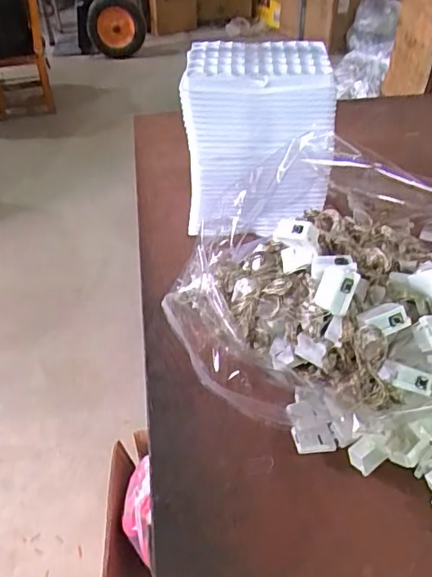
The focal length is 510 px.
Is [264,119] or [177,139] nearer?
[264,119]

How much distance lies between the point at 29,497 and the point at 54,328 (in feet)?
1.775

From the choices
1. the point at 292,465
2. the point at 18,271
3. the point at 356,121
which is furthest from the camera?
the point at 18,271

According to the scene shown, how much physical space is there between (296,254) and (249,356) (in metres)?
0.079

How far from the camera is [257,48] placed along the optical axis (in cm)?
45.4

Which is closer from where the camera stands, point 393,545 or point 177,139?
point 393,545

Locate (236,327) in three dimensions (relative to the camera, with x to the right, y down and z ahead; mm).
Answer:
(15, 27, 359)

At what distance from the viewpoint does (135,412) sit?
1.194 meters

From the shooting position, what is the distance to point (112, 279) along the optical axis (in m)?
1.518

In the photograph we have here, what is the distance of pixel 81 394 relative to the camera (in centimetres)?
129.2

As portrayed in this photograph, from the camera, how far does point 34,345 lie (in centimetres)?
142.1

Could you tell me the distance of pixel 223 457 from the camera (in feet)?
1.144

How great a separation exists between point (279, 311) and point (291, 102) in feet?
0.619

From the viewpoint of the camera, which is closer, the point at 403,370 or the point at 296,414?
the point at 403,370

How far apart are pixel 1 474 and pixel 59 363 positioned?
1.126ft

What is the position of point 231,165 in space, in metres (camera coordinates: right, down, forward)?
(0.014, -0.112, 0.469)

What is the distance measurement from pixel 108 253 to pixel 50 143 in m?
1.115

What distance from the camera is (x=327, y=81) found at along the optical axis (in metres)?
0.414

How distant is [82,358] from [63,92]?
165.1cm

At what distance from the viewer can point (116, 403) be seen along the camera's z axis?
1226 millimetres

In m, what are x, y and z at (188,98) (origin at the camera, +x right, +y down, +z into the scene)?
(-0.023, -0.158, 0.425)

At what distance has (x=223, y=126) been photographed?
1.455ft

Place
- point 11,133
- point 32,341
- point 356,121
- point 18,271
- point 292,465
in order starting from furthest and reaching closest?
point 11,133 > point 18,271 > point 32,341 > point 356,121 > point 292,465
